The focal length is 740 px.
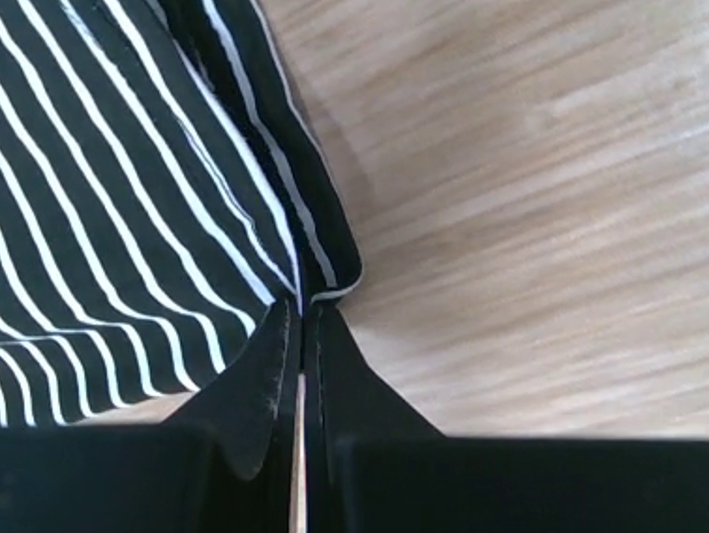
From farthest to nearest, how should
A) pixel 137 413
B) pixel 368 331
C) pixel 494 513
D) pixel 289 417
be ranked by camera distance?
1. pixel 137 413
2. pixel 368 331
3. pixel 289 417
4. pixel 494 513

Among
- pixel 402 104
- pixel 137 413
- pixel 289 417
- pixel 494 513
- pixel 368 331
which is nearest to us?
pixel 494 513

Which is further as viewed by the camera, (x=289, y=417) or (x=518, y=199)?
(x=518, y=199)

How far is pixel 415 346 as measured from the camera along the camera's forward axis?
6.03 inches

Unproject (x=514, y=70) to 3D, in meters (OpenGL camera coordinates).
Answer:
(0.028, 0.034, -0.127)

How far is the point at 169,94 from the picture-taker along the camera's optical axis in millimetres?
142

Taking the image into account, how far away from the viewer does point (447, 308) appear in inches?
5.82

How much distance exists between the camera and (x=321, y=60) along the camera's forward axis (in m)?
0.135

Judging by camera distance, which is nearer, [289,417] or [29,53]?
[289,417]

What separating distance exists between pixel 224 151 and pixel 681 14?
0.275 ft

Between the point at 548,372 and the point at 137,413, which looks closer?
the point at 548,372

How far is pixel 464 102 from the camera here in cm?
13.1

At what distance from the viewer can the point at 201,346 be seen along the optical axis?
0.167m

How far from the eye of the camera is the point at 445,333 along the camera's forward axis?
0.150 m

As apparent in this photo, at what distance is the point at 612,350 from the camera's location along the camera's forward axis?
5.58 inches

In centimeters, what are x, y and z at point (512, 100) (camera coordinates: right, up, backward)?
(2.8, 2.9, -12.9)

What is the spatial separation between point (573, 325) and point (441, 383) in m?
0.030

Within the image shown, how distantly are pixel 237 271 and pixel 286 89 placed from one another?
4.0 cm

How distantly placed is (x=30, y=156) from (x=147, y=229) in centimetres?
3.2

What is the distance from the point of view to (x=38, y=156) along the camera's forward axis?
0.159 m

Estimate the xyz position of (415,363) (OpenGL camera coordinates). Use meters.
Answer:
(0.013, -0.020, -0.155)

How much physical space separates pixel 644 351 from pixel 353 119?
70mm

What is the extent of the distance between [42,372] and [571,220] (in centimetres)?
14.0
